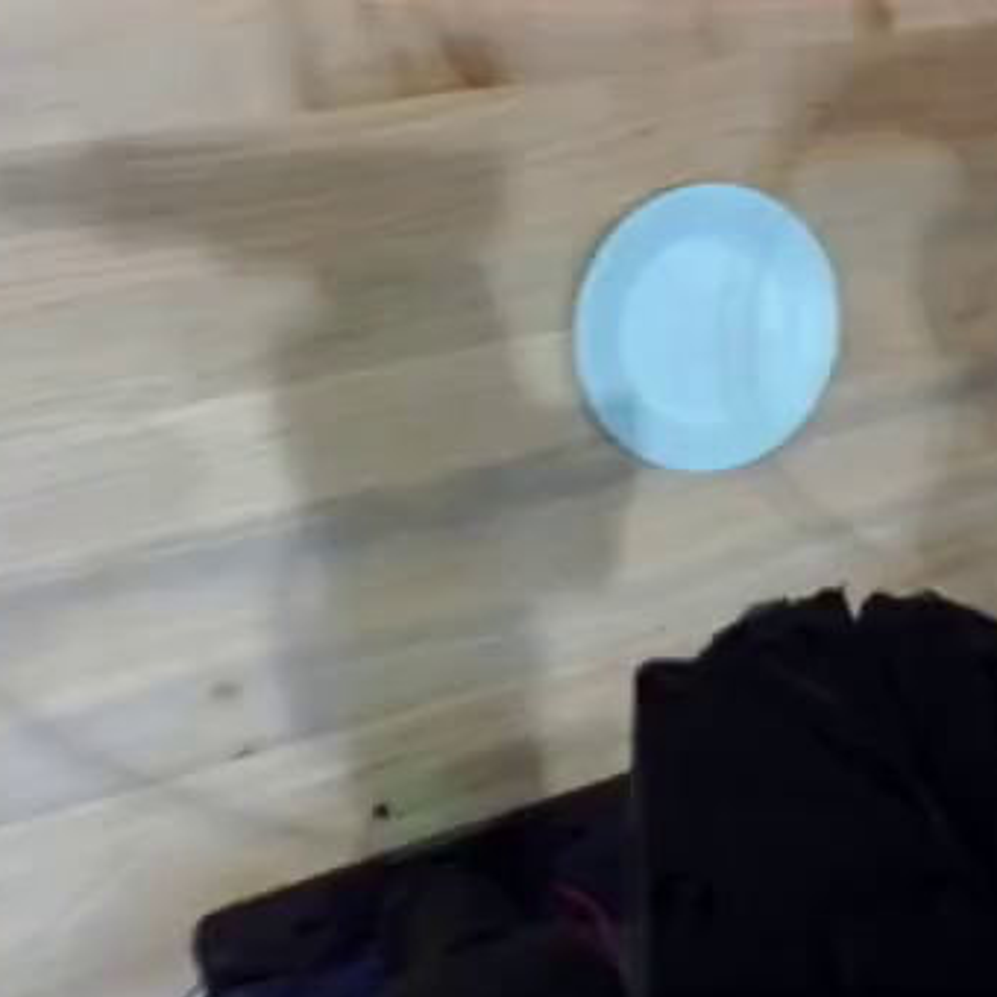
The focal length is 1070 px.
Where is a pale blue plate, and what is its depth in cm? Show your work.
Position in the image: (708, 312)
Endpoints: (706, 186), (706, 470)
Size in pixels = 470 - 186 = 284 px
Physical size ~ 11.4 cm
Depth = focal length * physical size / size in pixels = 1070 * 11.4 / 284 = 43.0 cm
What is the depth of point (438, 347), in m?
0.409
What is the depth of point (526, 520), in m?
0.435
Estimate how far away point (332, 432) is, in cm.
40.3
